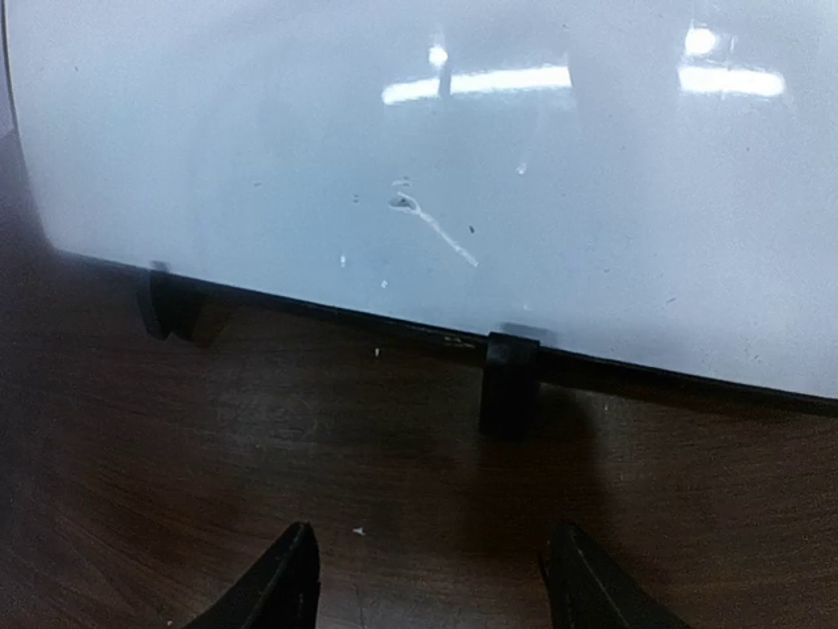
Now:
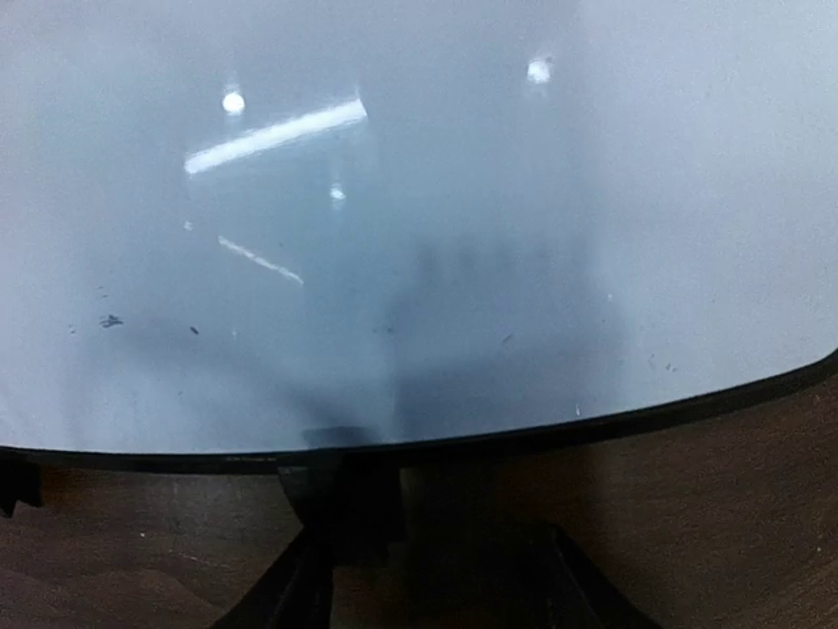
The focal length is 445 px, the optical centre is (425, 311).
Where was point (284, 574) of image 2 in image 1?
on the gripper
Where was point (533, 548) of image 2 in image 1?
on the gripper
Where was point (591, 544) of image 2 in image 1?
on the gripper
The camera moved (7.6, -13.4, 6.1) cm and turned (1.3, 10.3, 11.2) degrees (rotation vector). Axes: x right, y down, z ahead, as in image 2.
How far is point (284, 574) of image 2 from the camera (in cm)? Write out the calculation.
Match in image 1: it moves with the camera, so can't triangulate
Estimated depth: about 6.9 cm
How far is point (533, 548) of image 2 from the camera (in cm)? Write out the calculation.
Match in image 1: it moves with the camera, so can't triangulate
Estimated depth: about 9.6 cm
